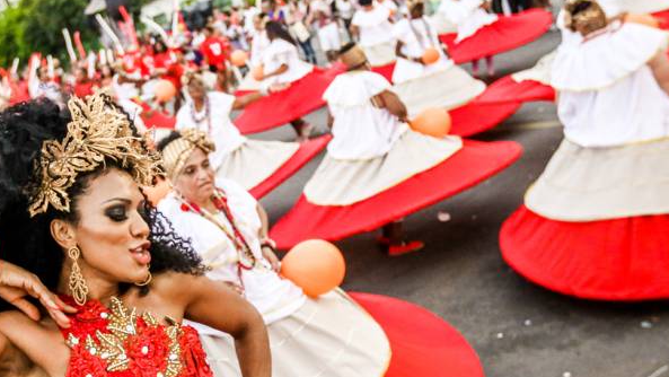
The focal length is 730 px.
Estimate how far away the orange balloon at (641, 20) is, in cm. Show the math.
Edges: (623, 15), (659, 23)
Physical size ≈ 31.1 cm
Size in the image = √((659 − 623)² + (23 − 15)²) = 37 px
Depth = focal length × physical size ÷ size in the image = 730 × 31.1 ÷ 37 = 613.6 cm
